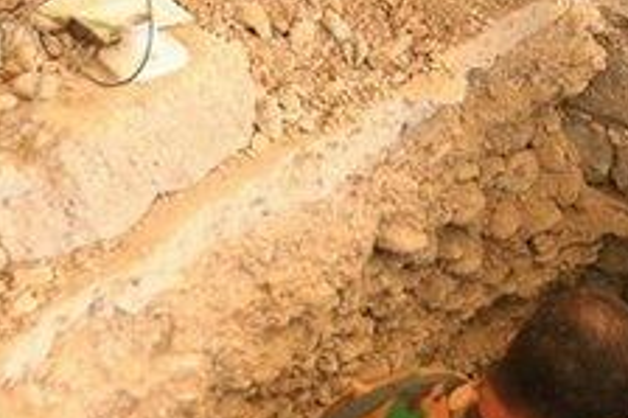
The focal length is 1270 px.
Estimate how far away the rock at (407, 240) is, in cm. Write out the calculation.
Edges: (374, 239), (433, 243)
Real size ≈ 13.8 cm
Apparent size = √((433 − 374)² + (243 − 239)²) = 59 px
Distance = focal length × real size ÷ apparent size = 1270 × 13.8 ÷ 59 = 297.1 cm
